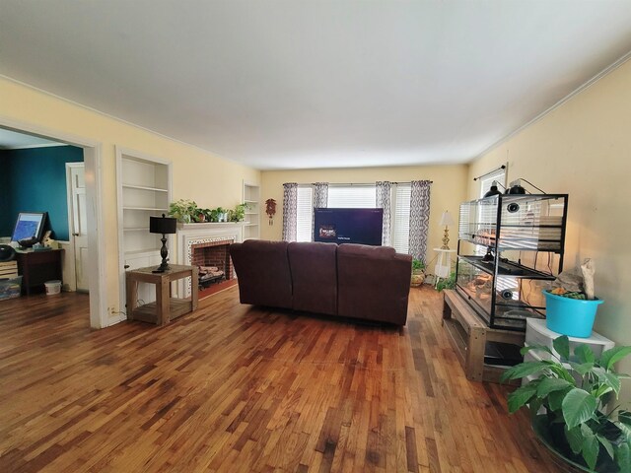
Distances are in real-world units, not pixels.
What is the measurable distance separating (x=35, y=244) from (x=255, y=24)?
5329 mm

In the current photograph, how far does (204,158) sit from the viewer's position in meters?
4.48

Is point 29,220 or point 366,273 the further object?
point 29,220

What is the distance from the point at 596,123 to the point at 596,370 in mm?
1708

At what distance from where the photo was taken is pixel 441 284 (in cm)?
462

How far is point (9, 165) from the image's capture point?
15.1 ft

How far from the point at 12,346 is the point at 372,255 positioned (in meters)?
3.72

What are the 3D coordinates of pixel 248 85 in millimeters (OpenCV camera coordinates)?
(-564, -1282, 2191)

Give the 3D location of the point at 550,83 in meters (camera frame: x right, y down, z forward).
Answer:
(1.86, -1.21, 2.05)

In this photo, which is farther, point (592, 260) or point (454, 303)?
point (454, 303)

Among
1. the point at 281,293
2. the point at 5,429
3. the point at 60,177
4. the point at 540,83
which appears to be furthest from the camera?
the point at 60,177

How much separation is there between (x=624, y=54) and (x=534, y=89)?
1.71 feet

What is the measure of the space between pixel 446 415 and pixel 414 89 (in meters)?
2.52

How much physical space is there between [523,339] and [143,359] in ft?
10.7

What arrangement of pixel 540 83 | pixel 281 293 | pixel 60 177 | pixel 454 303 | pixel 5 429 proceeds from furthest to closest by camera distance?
1. pixel 60 177
2. pixel 281 293
3. pixel 454 303
4. pixel 540 83
5. pixel 5 429

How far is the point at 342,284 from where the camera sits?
3.13 meters

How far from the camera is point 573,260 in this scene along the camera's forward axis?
210cm

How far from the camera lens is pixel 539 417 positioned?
1.49 meters

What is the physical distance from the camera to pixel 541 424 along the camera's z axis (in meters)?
1.45

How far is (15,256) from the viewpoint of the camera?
13.6 ft

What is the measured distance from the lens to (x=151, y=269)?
134 inches

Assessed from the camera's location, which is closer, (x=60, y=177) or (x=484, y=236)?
(x=484, y=236)

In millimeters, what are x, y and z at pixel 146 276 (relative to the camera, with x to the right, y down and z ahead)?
(-2061, 487, 3152)
